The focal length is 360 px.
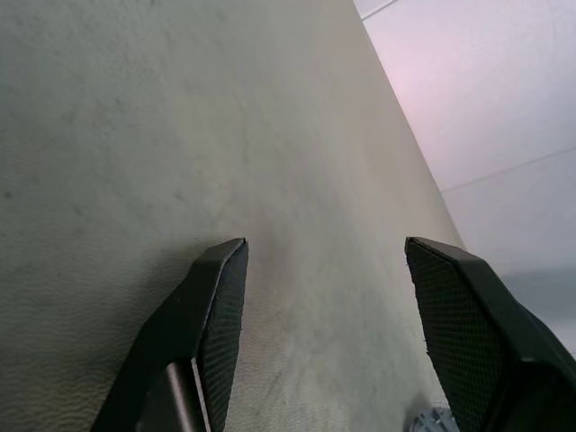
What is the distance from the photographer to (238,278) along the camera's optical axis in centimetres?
9.9

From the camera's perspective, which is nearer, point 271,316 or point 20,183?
point 20,183

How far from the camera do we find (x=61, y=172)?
0.075 metres

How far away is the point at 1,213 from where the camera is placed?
0.211 ft

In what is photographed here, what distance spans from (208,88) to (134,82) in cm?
3.4

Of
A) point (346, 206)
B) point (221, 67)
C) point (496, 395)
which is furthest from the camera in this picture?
point (346, 206)

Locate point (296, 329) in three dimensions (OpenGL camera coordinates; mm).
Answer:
(3, -41, -132)

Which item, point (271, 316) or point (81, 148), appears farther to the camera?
point (271, 316)

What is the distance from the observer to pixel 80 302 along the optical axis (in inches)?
2.79

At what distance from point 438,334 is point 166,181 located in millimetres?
80

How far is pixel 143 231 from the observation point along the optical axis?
87 mm

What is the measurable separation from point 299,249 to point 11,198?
10.5 cm

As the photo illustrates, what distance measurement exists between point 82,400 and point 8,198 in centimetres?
4.0

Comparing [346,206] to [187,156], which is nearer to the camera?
[187,156]

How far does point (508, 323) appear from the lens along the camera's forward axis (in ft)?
0.198

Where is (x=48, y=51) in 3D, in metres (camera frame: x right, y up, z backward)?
(-0.055, 0.038, -0.080)

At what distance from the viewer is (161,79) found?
0.109 meters

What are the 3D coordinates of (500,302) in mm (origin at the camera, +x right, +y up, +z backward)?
(39, -16, -65)

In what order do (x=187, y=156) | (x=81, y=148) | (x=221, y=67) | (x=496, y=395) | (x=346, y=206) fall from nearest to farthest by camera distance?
(x=496, y=395), (x=81, y=148), (x=187, y=156), (x=221, y=67), (x=346, y=206)

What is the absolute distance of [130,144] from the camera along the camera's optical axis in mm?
92

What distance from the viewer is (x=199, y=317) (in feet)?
0.223

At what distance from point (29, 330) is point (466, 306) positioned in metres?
0.082
